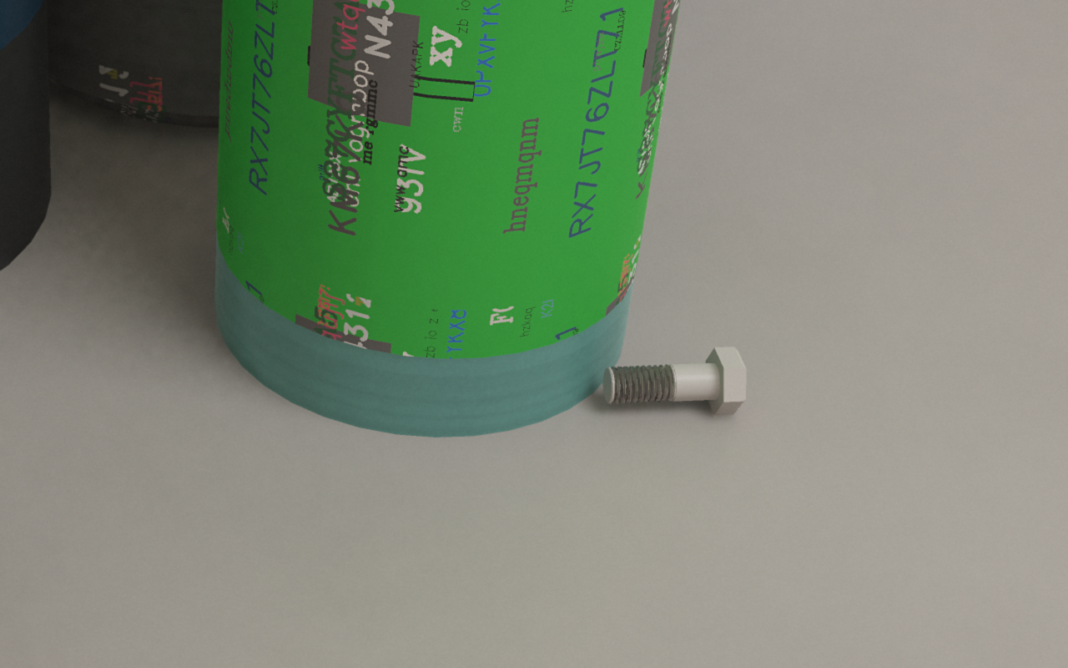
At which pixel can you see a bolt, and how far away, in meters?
[682, 382], 0.339 meters

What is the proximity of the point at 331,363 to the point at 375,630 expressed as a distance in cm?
4.8

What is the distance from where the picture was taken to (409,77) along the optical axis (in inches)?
11.63

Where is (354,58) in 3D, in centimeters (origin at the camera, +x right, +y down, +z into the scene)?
(-2.5, -3.8, 29.6)

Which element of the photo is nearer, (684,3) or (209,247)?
(209,247)

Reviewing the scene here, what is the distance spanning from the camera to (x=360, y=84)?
0.978 ft

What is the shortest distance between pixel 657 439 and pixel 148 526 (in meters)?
0.080

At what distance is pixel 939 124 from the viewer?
1.413ft

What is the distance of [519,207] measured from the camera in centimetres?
31.0

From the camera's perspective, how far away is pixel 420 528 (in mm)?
313

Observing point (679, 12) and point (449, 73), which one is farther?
point (679, 12)

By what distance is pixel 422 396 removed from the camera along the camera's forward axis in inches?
12.85

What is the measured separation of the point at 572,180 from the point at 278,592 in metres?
0.072

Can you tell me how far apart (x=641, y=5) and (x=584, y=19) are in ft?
0.036

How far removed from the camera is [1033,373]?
0.363 meters

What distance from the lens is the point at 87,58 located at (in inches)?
15.28

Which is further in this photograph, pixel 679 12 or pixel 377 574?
pixel 679 12

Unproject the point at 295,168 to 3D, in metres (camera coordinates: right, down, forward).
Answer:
(-0.034, -0.024, 0.311)
